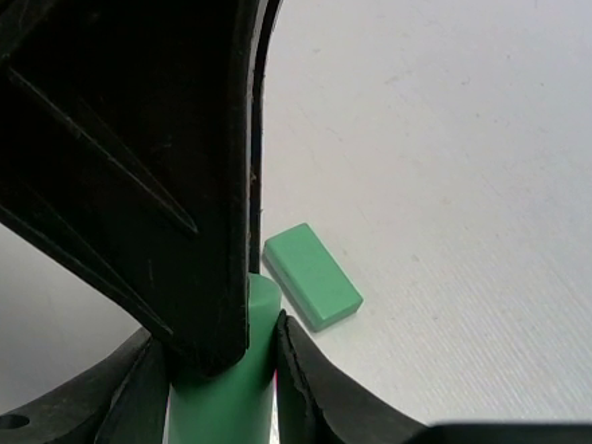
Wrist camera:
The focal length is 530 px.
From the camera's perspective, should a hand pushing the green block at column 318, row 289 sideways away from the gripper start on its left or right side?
Left
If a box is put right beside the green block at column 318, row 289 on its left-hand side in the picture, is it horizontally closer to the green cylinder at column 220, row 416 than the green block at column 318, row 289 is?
Yes
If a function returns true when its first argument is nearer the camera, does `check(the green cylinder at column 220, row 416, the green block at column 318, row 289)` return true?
Yes
